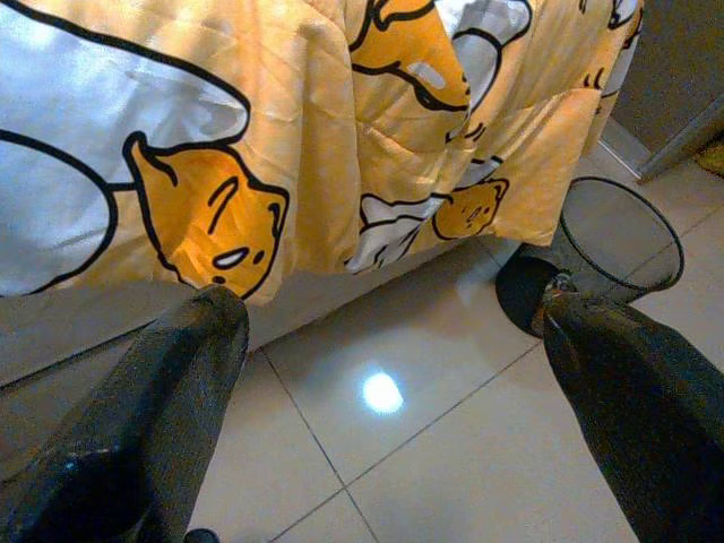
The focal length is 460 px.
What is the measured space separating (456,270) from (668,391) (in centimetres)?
84.4

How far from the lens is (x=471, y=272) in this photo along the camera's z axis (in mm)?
902

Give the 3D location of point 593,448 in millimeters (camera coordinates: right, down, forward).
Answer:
(44, 34, 86)

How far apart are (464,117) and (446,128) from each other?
23 millimetres

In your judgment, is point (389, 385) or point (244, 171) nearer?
point (244, 171)

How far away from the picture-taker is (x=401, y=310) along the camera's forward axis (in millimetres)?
847

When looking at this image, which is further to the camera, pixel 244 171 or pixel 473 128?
pixel 473 128

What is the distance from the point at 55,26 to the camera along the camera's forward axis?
0.253 metres

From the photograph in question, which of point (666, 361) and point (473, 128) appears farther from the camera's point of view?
point (473, 128)

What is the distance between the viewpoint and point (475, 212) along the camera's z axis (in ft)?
2.237

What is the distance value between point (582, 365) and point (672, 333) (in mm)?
17

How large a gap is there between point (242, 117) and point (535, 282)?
0.698m

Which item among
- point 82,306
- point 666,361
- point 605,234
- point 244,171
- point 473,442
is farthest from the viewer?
point 605,234

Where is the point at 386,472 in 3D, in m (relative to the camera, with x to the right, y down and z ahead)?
(0.040, 0.315, 0.710)

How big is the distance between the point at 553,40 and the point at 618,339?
0.533 metres

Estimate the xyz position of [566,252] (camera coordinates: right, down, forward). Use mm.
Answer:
(363, -29, 805)

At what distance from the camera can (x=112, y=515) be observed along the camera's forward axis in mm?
57

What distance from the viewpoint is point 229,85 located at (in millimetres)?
311

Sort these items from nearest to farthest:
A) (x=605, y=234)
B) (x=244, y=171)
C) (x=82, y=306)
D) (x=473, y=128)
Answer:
(x=244, y=171)
(x=82, y=306)
(x=473, y=128)
(x=605, y=234)

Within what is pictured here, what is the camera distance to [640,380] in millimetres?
70

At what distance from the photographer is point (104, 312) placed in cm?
42.3

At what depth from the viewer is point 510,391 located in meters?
0.823

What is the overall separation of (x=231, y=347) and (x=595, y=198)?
3.088 feet
